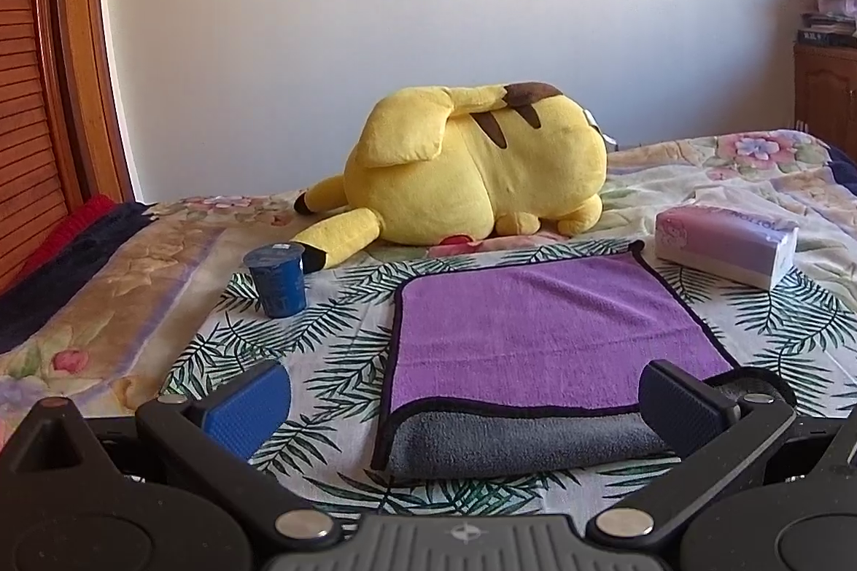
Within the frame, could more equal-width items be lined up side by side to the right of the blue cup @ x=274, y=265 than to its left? Yes
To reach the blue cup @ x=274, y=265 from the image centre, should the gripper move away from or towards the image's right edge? Away from
